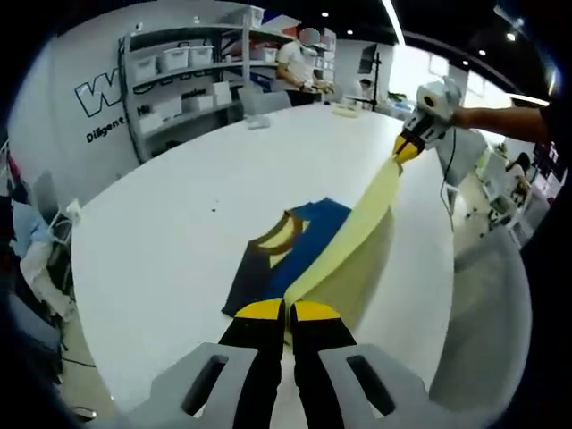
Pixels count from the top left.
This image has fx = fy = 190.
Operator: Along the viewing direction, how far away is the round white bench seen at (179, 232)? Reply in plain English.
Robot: Approximately 38 centimeters.
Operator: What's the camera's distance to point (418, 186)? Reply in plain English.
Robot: Depth: 56 centimeters.
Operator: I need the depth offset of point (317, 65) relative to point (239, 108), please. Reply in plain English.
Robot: by 59 centimeters
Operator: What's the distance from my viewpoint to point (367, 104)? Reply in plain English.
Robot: I'd estimate 172 centimeters.
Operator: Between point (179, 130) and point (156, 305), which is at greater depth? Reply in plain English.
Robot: That's point (179, 130).
